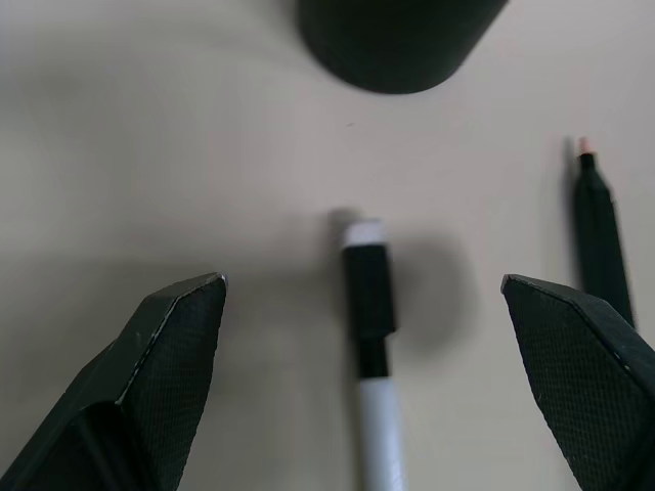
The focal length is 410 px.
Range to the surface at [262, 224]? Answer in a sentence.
I'd estimate 0.120 m.

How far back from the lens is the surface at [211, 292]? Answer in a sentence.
That's 0.091 m.

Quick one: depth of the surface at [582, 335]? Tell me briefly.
About 0.070 m.

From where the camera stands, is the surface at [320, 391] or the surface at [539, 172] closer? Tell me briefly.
The surface at [320, 391].

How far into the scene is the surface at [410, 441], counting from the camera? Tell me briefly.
Roughly 0.108 m from the viewpoint.

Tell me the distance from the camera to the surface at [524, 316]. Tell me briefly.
0.091 m, roughly.

